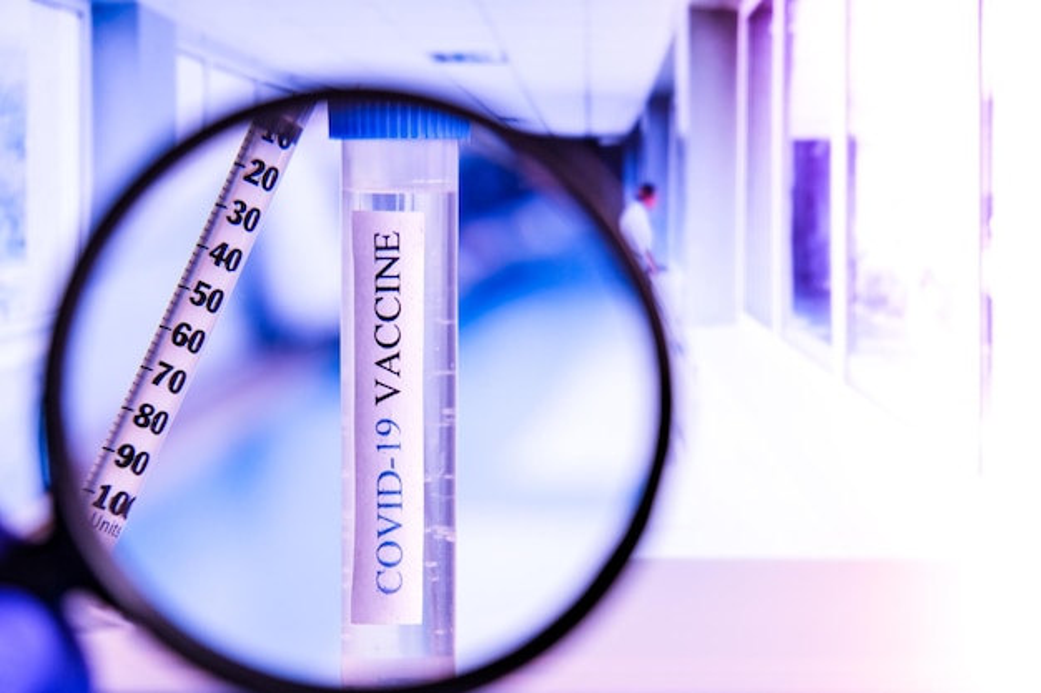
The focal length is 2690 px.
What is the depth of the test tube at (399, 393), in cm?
40.2
